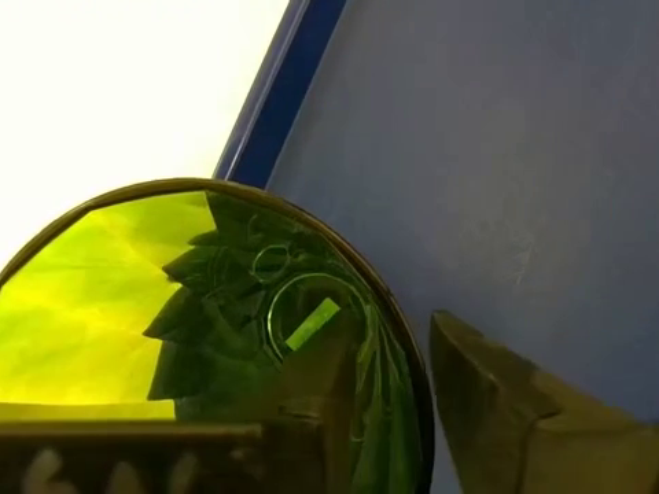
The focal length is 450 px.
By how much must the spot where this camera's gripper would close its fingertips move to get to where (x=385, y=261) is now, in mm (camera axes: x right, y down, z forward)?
(15, -12, 135)

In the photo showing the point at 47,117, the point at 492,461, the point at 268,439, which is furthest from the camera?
the point at 47,117

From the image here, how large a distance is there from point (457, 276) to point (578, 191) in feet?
0.260

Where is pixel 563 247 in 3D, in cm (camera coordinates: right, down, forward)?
(12.7, 0.0, 23.3)

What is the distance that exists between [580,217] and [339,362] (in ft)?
0.687

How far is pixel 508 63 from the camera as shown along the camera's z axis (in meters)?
0.235

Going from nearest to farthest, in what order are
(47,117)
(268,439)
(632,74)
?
(268,439) < (632,74) < (47,117)

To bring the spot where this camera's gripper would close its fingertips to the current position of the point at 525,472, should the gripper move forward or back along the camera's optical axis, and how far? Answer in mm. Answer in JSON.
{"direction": "back", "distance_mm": 53}

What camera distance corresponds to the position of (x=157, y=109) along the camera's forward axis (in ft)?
0.846

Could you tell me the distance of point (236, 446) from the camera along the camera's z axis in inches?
1.37

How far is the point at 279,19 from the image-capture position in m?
0.246

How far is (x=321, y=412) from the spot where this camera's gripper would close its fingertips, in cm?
5.2

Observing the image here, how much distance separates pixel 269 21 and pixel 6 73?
15.7 centimetres

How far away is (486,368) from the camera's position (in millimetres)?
72

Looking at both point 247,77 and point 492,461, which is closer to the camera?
point 492,461

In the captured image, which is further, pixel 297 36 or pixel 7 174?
pixel 7 174

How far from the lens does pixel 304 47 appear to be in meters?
0.239

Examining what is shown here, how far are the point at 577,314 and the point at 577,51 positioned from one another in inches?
5.60

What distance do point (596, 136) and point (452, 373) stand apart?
8.23 inches

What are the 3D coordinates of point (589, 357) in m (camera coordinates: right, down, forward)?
(0.142, 0.060, 0.233)

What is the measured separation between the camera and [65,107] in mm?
263

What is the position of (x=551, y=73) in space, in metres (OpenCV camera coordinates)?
(0.120, -0.094, 0.233)

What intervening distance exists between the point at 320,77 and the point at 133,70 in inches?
4.24

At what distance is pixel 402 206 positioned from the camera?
242mm

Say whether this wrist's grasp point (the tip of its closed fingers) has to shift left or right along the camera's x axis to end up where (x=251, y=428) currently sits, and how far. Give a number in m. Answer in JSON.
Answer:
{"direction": "left", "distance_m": 0.022}

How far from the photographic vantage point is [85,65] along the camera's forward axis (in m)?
0.261

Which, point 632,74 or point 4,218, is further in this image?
point 4,218
